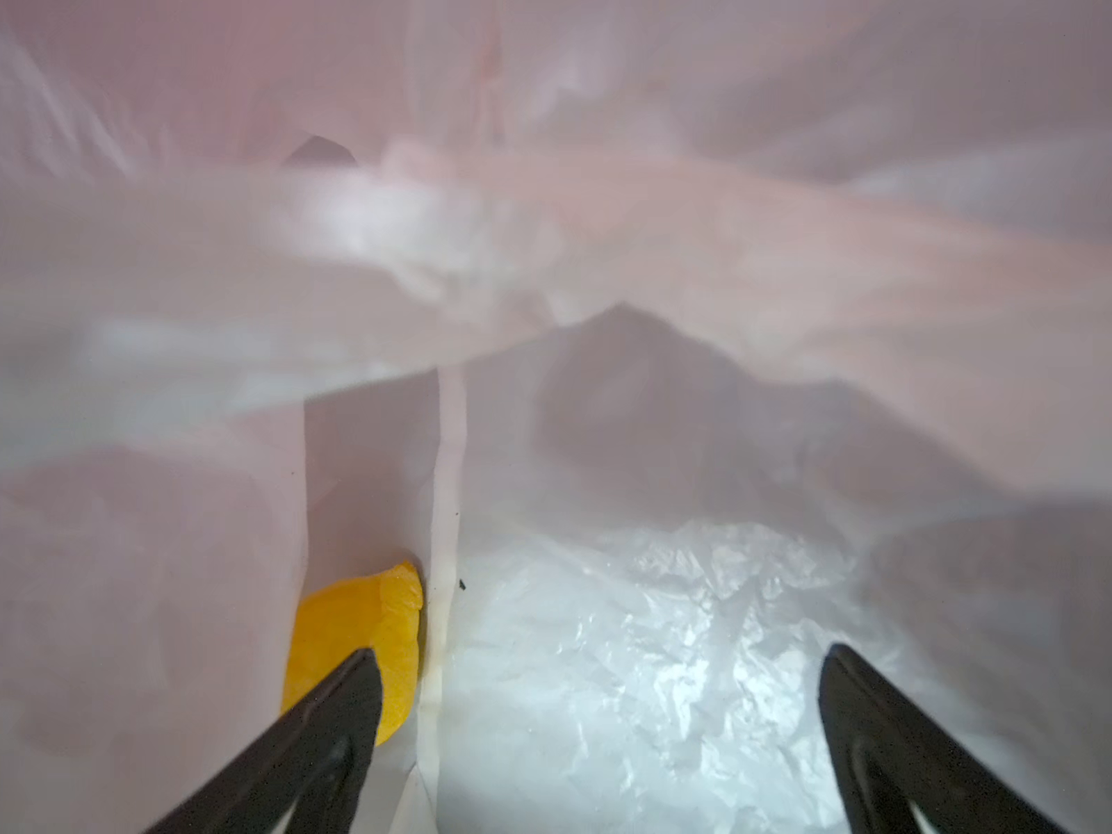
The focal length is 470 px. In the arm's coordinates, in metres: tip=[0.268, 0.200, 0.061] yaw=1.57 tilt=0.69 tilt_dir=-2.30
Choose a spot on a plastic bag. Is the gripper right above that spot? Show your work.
Plastic bag: at (702, 519)
Where the gripper would land: (679, 583)
Offset right in the picture ≈ 0.006 m
Offset up in the picture ≈ 0.019 m
Picture right, in the arm's axes = (cos(yaw), sin(yaw)) = (cos(1.57), sin(1.57)) = (0.001, 1.000)
Picture up, in the arm's axes = (-sin(yaw), cos(yaw)) = (-1.000, 0.001)
Move = offset right × picture right + offset up × picture up = 0.006 × (0.001, 1.000) + 0.019 × (-1.000, 0.001) = (-0.019, 0.006) m
Goal = tip + move = (0.268, 0.200) + (-0.019, 0.006) = (0.249, 0.206) m
Distance to move = √((-0.019)² + 0.006²) = 0.01992 m
Lined up (within 0.02 m)? 0.01992 < 0.02, so yes
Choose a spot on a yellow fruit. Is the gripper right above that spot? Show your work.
Yellow fruit: at (360, 612)
Where the gripper would land: (679, 583)
Offset right in the picture ≈ -0.115 m
Offset up in the picture ≈ -0.024 m
Picture right, in the arm's axes = (cos(yaw), sin(yaw)) = (cos(1.57), sin(1.57)) = (0.001, 1.000)
Picture up, in the arm's axes = (-sin(yaw), cos(yaw)) = (-1.000, 0.001)
Move = offset right × picture right + offset up × picture up = -0.115 × (0.001, 1.000) + (-0.024) × (-1.000, 0.001) = (0.024, -0.115) m
Goal = tip + move = (0.268, 0.200) + (0.024, -0.115) = (0.292, 0.085) m
Distance to move = √(0.024² + (-0.115)²) = 0.117 m
Lined up (within 0.02 m)? 0.117 ≥ 0.02, so no
